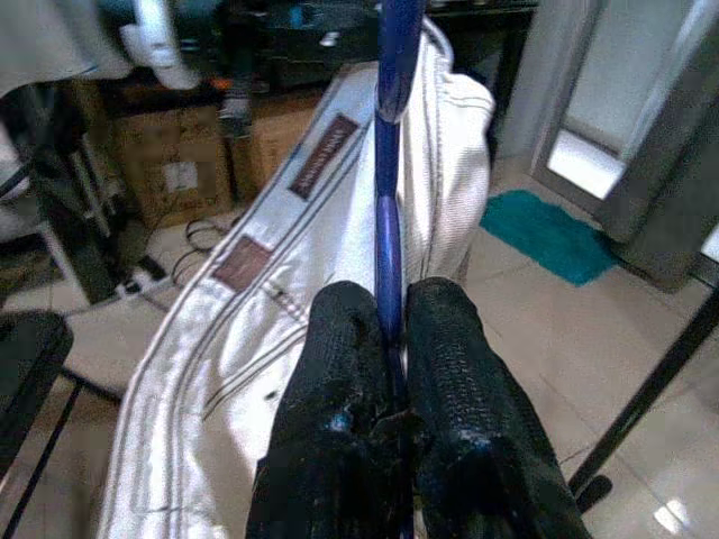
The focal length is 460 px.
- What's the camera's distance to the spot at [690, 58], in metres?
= 1.034
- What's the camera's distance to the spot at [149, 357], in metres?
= 0.228
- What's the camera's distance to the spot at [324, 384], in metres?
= 0.065
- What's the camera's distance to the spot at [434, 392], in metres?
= 0.064
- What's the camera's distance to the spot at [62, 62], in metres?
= 0.216
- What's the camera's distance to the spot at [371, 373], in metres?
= 0.069
